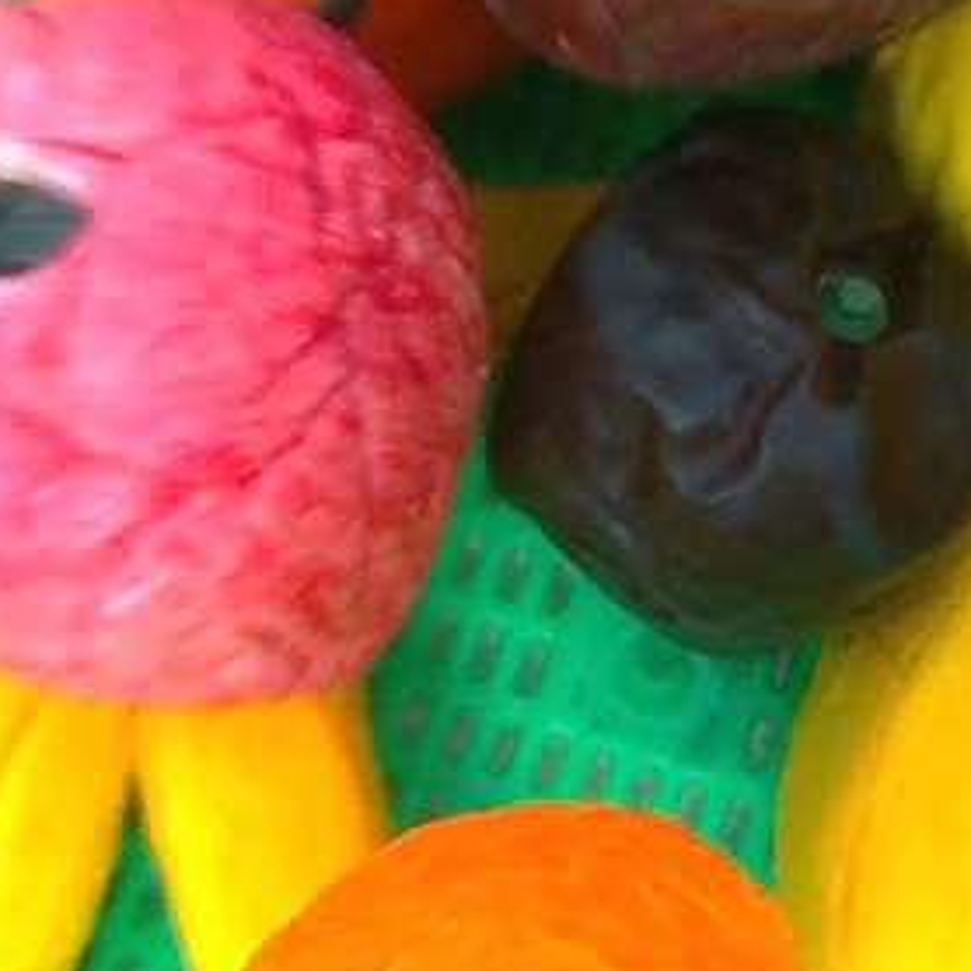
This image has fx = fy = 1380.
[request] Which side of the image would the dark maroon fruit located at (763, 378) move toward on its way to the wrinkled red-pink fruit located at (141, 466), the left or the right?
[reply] left
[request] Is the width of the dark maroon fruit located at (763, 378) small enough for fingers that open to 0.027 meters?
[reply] no
